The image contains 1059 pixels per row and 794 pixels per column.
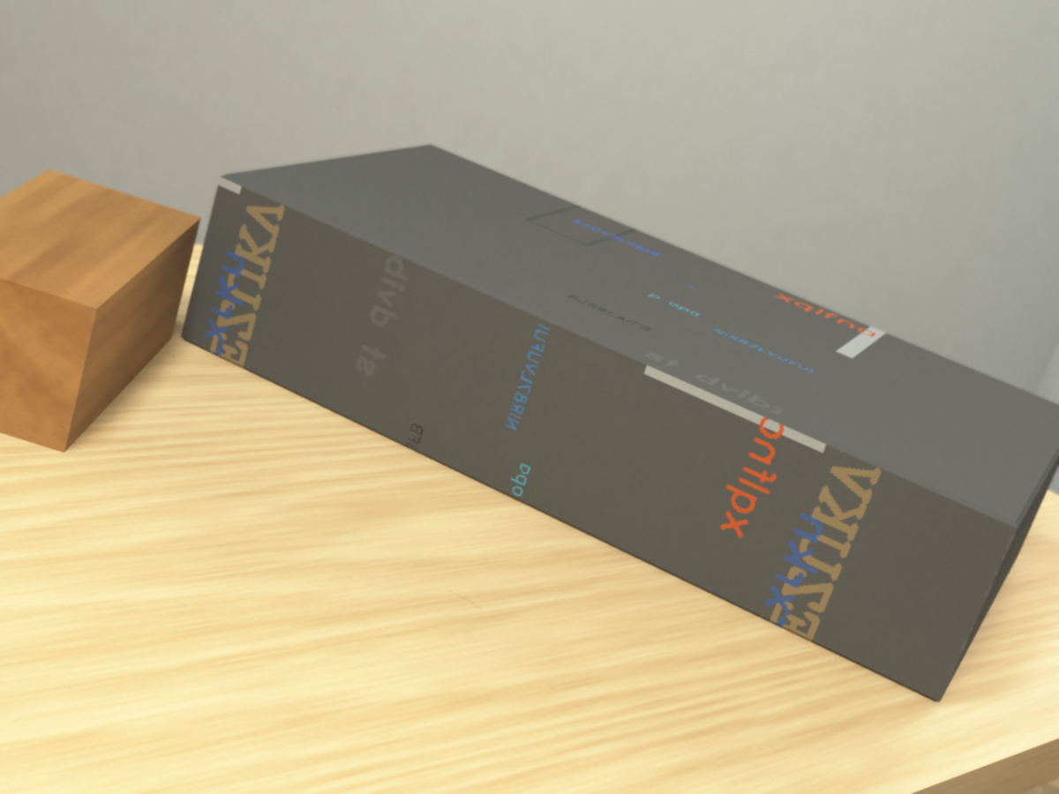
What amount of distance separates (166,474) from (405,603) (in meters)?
0.049

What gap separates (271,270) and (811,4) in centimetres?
387.7

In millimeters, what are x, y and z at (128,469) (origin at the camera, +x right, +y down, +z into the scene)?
(-67, 12, 282)

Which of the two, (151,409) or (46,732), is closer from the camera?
(46,732)

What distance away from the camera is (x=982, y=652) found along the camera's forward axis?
31.9 cm

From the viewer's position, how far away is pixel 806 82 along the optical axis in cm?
412.0

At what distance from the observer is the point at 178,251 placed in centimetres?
32.2

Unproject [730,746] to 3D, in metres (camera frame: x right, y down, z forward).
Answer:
(0.030, 0.053, 0.258)

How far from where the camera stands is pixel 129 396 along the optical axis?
1.015 ft

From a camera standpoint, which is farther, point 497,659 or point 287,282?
point 287,282

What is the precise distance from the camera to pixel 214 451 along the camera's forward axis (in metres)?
0.299

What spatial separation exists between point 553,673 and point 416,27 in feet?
11.543

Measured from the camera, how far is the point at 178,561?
25.9cm

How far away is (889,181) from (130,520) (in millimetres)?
4237

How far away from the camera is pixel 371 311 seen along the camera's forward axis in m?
0.322

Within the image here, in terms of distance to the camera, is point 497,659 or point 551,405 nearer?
point 497,659

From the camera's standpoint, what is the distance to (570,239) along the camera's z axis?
36.4 centimetres

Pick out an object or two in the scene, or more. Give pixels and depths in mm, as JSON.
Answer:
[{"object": "box", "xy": [637, 395], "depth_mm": 303}]
